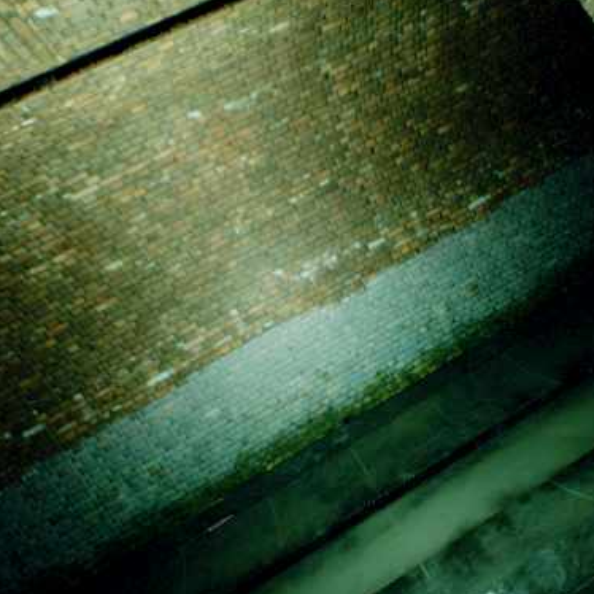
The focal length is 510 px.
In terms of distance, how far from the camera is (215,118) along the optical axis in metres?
5.93

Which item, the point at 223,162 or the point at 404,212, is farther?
the point at 404,212

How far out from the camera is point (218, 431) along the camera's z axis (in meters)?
6.89

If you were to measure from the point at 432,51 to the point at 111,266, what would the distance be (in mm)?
4706

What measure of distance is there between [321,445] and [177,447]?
1895 millimetres

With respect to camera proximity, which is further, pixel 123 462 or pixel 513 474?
pixel 123 462

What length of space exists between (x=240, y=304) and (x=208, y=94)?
2.53 m

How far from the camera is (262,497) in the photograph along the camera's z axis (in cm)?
665

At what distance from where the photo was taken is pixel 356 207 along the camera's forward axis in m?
7.02

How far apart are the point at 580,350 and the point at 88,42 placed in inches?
239

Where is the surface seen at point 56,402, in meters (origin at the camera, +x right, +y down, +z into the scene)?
(-2.94, 1.37, 6.81)

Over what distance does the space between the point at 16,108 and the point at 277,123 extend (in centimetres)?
271

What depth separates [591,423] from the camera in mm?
4532

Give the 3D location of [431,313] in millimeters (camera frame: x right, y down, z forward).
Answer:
(1944, 255, 7069)

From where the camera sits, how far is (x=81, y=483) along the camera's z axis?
6806 mm

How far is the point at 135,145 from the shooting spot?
5780mm

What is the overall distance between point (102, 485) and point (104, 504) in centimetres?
25

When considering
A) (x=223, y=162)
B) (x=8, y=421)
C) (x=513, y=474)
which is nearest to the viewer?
(x=513, y=474)

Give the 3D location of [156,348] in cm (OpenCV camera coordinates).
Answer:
(-175, 71, 689)

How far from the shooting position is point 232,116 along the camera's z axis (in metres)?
6.01

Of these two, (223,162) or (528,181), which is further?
(528,181)

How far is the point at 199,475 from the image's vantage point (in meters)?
6.85

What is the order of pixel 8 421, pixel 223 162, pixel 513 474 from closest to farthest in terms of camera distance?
pixel 513 474 < pixel 223 162 < pixel 8 421
